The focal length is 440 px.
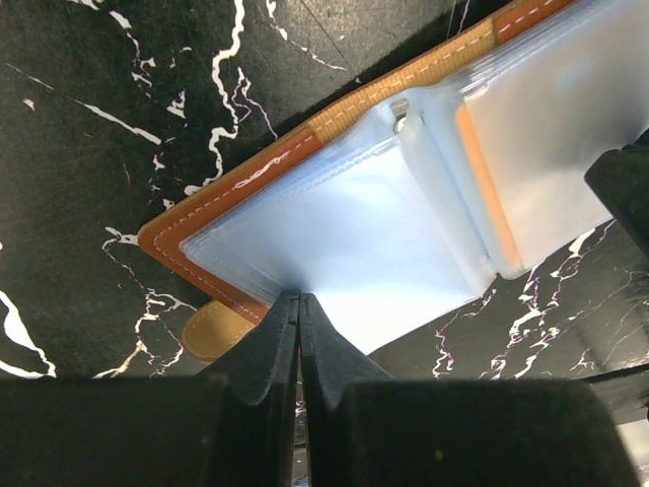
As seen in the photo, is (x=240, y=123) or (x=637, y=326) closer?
(x=240, y=123)

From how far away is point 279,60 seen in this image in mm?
94

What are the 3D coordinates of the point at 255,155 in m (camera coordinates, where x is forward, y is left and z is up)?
(0.110, 0.018, 0.022)

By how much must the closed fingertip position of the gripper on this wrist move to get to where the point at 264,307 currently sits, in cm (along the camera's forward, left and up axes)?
(-0.1, 1.1, -0.3)

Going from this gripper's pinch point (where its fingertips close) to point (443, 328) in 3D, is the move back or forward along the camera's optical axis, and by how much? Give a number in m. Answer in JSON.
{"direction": "forward", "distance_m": 0.056}

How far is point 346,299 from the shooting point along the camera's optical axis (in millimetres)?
151

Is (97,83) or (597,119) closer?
(97,83)

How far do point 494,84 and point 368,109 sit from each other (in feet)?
0.095

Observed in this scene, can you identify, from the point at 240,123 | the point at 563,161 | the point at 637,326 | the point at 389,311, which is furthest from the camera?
the point at 637,326

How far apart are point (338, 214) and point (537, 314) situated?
0.476 feet

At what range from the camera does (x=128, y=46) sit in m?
0.084

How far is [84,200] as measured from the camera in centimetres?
10.7

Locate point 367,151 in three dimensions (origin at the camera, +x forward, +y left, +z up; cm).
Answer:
(10.8, -1.0, 2.2)

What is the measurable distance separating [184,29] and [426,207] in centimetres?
7.6

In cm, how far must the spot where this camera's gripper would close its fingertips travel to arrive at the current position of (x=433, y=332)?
8.6

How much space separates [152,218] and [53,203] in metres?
0.024

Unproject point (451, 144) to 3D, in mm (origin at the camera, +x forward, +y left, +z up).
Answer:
(111, -32, 25)

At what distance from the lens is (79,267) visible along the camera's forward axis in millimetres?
123

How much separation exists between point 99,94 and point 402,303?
0.114 m

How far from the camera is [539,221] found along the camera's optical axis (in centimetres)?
14.3

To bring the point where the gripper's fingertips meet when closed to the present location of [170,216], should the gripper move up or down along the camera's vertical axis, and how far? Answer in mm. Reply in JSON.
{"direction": "up", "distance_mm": 26}

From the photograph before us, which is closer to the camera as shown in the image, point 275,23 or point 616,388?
point 275,23

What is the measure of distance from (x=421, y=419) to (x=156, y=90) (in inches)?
3.41

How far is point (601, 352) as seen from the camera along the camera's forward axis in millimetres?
279

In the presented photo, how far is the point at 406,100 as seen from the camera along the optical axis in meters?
0.103

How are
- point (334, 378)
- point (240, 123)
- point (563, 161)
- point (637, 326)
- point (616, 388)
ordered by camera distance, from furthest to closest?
1. point (616, 388)
2. point (637, 326)
3. point (563, 161)
4. point (240, 123)
5. point (334, 378)

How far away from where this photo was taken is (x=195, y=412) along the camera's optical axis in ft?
0.103
